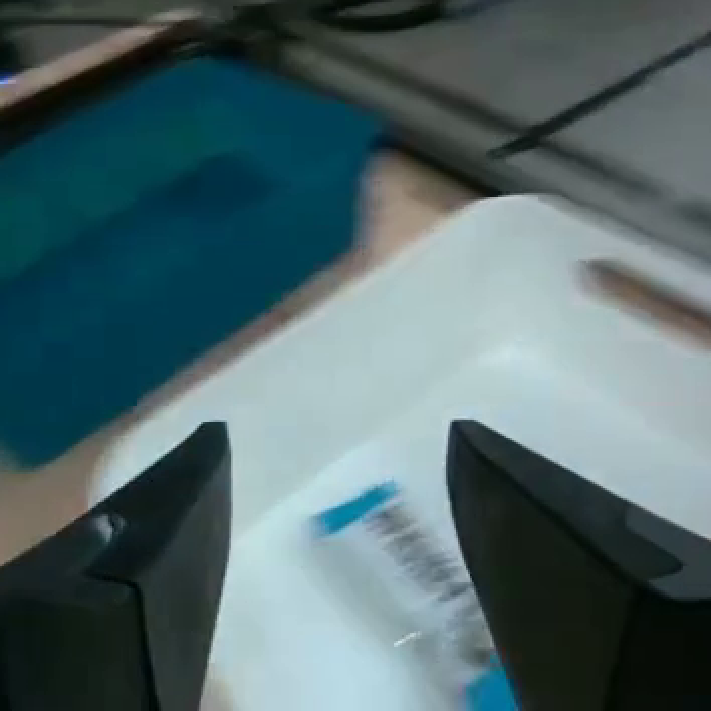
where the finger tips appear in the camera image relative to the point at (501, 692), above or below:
above
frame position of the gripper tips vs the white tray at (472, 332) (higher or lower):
lower
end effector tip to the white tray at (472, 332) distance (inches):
7.4
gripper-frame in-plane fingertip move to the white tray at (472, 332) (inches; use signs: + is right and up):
2.6, -1.5
